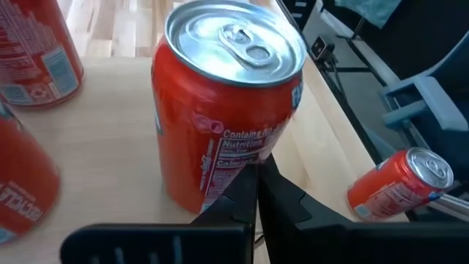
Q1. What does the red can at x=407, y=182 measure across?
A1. I'd say 2.6 inches.

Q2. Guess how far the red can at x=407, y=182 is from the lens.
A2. The depth is 10.8 inches.

